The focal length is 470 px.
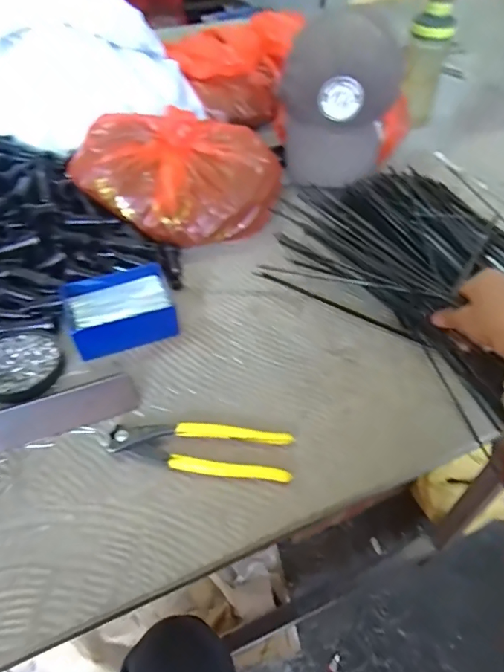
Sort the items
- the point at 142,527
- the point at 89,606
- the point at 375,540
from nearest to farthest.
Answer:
the point at 89,606
the point at 142,527
the point at 375,540

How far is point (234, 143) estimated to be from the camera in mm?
647

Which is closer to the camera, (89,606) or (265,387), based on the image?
(89,606)

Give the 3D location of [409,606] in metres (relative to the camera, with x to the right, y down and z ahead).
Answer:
(0.345, 0.591, 1.025)

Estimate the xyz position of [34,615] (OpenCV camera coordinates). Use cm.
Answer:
(-15.6, 20.0, 33.6)

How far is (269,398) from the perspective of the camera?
0.467 meters

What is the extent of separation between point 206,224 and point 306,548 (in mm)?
885

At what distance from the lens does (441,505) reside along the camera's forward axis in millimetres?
990

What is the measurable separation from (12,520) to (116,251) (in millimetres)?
323

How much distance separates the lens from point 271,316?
0.540m

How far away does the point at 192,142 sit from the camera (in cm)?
61.9

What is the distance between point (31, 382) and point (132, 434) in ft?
0.430

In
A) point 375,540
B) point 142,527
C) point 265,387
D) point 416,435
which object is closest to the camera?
point 142,527

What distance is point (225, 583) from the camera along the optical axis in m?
1.023

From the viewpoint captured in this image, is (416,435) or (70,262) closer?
(416,435)

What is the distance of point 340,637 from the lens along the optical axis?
1011mm

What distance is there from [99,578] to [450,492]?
85.8cm

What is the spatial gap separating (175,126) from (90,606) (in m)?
0.542

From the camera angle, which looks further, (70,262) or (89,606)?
(70,262)

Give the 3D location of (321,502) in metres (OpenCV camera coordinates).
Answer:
(0.058, 0.139, 0.391)

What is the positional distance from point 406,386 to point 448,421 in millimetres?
52

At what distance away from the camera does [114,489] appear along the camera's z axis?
1.316 ft

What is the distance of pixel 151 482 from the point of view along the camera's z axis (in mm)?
404
